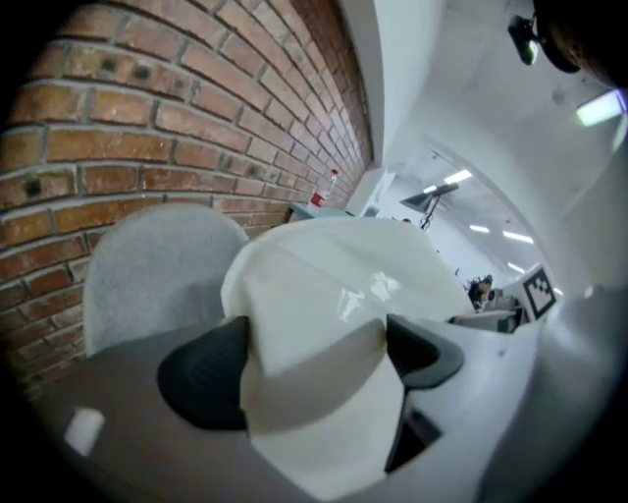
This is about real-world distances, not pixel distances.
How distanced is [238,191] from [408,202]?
74.2cm

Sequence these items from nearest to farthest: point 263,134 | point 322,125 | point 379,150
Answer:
point 263,134 → point 322,125 → point 379,150

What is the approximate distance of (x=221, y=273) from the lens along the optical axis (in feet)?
0.870

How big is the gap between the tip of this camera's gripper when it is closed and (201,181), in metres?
0.393

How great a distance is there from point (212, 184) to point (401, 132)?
6.759 ft

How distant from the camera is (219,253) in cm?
24.6

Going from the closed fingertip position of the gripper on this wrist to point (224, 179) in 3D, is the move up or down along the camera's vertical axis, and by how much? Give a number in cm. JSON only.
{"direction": "up", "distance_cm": 23.3}

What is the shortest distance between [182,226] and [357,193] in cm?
179.3

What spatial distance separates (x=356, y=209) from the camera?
1.739 meters

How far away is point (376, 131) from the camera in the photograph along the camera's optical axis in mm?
837

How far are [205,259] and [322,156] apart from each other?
2.250ft

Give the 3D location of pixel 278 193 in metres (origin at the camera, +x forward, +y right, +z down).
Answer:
(0.571, -0.149, -0.217)

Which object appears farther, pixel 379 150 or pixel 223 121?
pixel 379 150

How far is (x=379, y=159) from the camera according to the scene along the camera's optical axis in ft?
4.410

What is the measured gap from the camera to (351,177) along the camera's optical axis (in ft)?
4.121

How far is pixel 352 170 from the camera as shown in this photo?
1.175m

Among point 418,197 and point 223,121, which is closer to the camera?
point 223,121

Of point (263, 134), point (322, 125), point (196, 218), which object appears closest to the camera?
point (196, 218)

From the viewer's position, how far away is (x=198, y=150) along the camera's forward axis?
0.237m

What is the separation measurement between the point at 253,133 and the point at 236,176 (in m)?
0.127

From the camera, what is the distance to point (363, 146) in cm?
103.3

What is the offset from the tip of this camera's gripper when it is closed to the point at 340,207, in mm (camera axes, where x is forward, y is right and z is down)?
(1426, 259, -467)

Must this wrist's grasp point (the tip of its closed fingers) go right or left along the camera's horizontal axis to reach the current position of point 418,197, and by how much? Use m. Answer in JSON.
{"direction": "right", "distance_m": 0.507}

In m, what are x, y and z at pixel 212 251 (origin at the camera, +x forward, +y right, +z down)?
(0.232, -0.182, 0.010)

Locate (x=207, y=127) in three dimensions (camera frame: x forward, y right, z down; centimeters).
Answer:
(21.8, -22.6, -25.1)

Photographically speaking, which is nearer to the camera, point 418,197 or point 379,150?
point 418,197

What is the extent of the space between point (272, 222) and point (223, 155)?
386 millimetres
